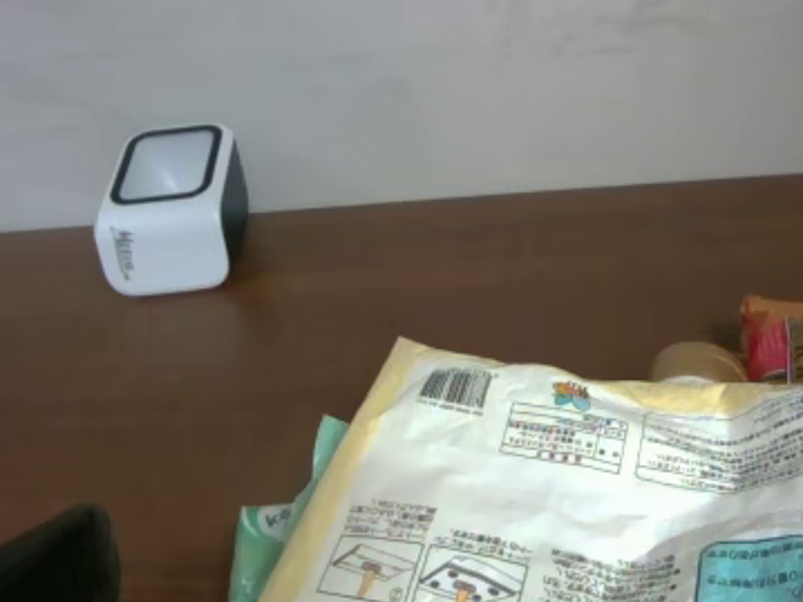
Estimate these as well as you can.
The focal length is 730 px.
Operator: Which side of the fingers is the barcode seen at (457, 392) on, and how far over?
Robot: Left 0.5 centimeters.
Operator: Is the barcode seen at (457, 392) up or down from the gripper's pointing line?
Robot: Down.
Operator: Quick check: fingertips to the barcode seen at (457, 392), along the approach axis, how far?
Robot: 15.4 centimeters.
